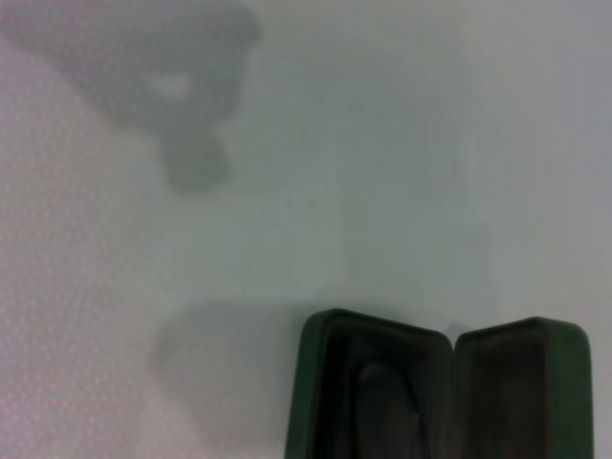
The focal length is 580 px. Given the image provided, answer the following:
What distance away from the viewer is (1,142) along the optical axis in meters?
0.160

